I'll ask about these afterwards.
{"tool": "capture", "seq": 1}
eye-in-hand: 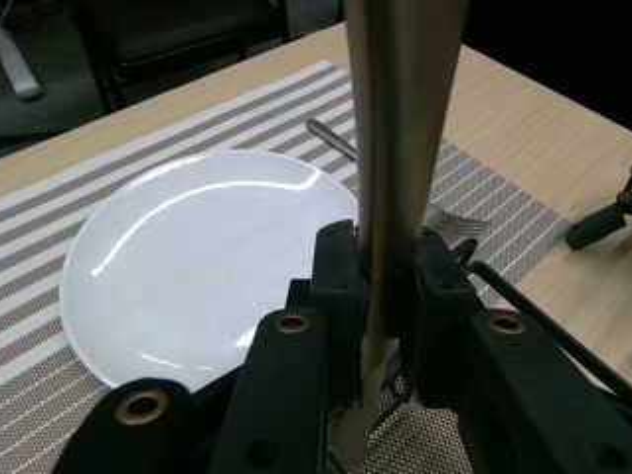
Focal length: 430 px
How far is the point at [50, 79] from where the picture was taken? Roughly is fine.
153 cm
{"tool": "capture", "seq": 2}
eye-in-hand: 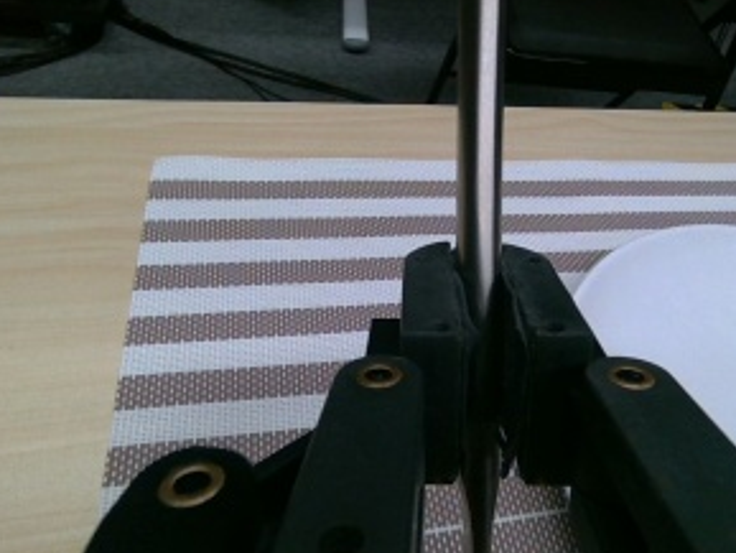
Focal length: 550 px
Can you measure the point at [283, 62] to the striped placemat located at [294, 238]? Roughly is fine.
137 cm
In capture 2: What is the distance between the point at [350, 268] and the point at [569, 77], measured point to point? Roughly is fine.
76 cm
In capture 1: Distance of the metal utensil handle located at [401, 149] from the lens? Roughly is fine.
6 cm
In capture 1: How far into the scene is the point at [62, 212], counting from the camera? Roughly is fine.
33 cm
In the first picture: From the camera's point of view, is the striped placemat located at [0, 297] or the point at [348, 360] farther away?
the striped placemat located at [0, 297]
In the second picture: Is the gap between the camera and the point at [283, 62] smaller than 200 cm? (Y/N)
Y
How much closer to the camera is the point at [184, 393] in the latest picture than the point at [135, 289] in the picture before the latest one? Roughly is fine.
10 cm
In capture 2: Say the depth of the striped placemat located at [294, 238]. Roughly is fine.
22 cm
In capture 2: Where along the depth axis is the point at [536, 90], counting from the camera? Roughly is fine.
138 cm
